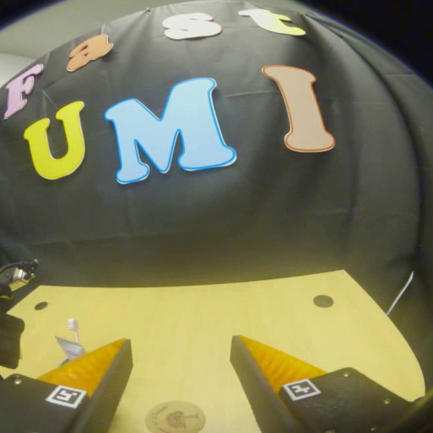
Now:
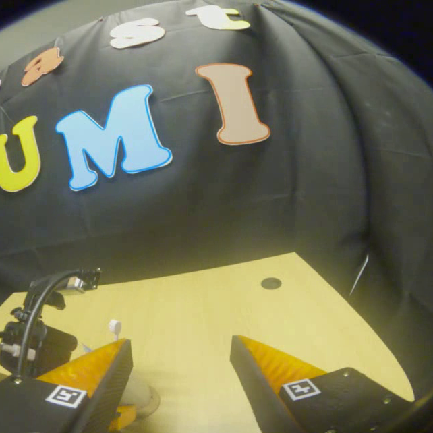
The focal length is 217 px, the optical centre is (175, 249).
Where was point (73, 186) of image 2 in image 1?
[121, 179]
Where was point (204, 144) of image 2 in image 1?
[268, 147]
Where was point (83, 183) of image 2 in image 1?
[132, 177]
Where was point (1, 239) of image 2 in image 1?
[33, 228]
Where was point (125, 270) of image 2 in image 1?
[167, 273]
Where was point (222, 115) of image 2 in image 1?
[290, 119]
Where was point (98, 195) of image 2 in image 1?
[148, 191]
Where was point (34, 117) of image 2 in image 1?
[81, 103]
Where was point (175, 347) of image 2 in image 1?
[222, 365]
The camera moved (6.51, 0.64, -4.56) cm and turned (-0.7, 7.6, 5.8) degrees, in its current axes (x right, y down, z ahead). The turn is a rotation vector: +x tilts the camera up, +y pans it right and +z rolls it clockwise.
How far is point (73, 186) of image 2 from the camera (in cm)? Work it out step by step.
In image 1: (121, 179)
Lens distortion: too large to triangulate
Estimated depth ≈ 61.1 cm
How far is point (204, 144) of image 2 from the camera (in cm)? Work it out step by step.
In image 1: (268, 147)
Lens distortion: too large to triangulate
Estimated depth ≈ 51.2 cm
